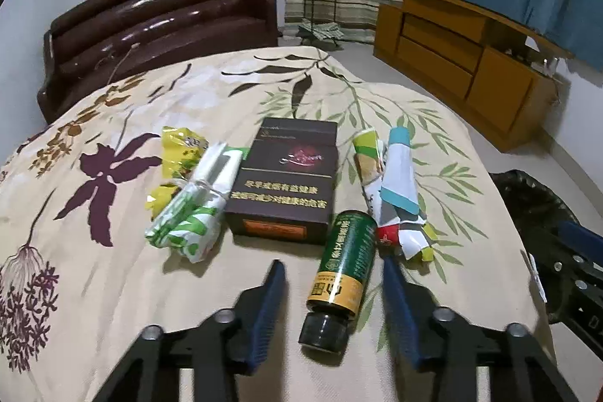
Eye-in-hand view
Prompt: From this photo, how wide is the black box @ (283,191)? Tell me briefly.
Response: A grasp on the black box @ (283,191) requires a jaw opening of about 5.5 cm.

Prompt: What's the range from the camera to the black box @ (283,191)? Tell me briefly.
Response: The black box @ (283,191) sits 13.6 cm from the camera.

